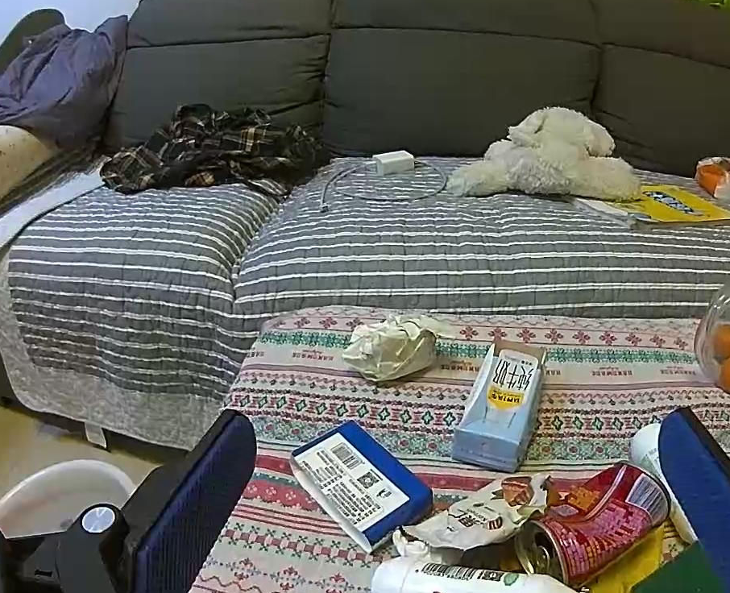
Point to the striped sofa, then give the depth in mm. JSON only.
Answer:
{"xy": [461, 244], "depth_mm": 553}

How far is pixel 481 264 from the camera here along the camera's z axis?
529 mm

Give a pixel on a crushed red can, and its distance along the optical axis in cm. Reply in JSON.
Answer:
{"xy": [594, 518], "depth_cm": 22.9}

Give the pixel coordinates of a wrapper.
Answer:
(477, 514)

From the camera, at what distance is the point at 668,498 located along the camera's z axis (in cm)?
22.9

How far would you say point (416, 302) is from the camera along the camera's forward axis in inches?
20.80

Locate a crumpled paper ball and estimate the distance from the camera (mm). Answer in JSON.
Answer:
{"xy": [390, 346], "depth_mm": 411}

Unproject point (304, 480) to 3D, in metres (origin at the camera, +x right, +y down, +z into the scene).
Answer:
(-0.045, 0.126, 0.327)

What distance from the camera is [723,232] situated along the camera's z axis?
0.545 meters

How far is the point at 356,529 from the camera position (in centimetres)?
28.0

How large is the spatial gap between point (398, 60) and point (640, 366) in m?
0.773

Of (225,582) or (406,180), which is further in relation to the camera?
(406,180)

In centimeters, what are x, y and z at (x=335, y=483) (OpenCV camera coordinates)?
(-2.2, 12.1, 30.9)

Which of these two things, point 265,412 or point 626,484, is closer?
point 626,484

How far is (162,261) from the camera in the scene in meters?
0.585

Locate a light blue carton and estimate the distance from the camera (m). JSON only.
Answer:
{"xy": [501, 405], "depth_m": 0.348}

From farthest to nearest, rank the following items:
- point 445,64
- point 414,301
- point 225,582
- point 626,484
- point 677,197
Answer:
point 445,64 → point 677,197 → point 414,301 → point 225,582 → point 626,484

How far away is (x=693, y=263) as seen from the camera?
0.488m

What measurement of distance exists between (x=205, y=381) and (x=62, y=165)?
25.65 inches

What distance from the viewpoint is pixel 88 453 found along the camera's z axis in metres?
0.751

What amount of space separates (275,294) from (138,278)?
19.1 centimetres

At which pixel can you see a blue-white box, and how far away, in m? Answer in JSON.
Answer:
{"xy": [360, 482], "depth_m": 0.308}
